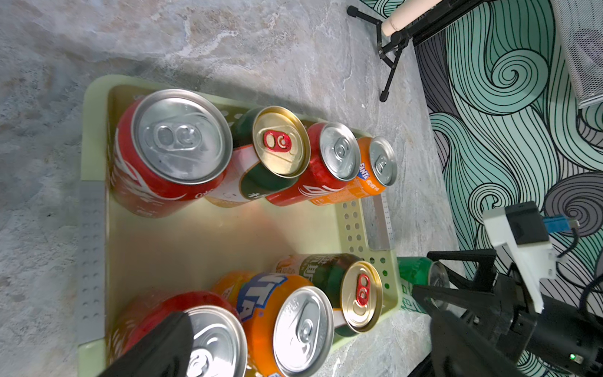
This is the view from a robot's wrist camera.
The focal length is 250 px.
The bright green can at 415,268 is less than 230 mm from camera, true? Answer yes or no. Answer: No
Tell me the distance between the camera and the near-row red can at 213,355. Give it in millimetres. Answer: 135 mm
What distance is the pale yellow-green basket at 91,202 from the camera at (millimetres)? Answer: 141 mm
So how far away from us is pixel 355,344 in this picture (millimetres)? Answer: 355 mm
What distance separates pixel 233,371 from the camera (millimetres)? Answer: 141 mm
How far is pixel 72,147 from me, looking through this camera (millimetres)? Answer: 206 mm
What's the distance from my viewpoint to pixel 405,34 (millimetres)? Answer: 484 mm
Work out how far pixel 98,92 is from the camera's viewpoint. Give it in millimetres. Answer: 153 mm
